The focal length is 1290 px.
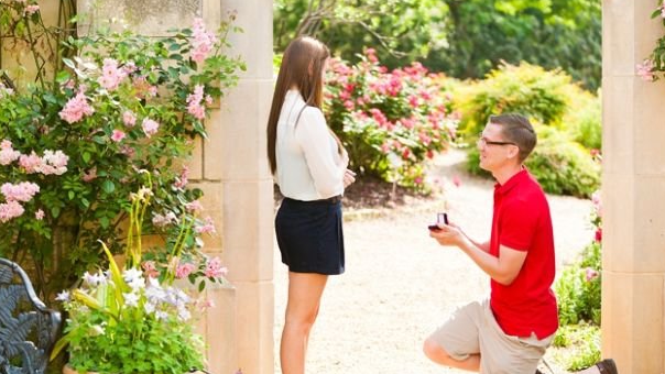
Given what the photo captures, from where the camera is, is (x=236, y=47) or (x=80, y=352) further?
(x=236, y=47)

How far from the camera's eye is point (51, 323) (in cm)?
478

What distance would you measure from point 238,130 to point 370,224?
23.4 feet

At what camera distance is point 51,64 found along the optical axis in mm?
5874

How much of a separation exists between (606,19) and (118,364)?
302 cm

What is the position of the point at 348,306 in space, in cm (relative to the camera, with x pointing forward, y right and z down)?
(956, 12, 88)

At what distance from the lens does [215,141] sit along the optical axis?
19.0ft

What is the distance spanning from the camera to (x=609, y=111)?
628 cm

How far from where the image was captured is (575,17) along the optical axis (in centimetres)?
2445

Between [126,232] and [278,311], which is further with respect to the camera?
[278,311]

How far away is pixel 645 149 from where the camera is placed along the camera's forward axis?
6.18 m

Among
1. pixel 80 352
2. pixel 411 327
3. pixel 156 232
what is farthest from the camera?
pixel 411 327

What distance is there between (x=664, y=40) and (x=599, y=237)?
7.90 ft

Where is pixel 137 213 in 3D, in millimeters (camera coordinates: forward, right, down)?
(5230, -788, 109)

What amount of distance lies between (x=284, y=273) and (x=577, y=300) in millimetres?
3076

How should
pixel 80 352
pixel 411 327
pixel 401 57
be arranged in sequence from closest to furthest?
pixel 80 352 < pixel 411 327 < pixel 401 57

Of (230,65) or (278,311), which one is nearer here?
(230,65)

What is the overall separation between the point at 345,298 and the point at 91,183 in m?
4.61

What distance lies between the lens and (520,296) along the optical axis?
5600 millimetres

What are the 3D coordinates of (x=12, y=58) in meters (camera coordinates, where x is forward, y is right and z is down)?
(5.85, -1.44, -0.58)

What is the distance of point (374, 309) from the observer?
944 centimetres

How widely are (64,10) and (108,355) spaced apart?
184cm

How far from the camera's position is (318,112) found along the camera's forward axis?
5.26 meters
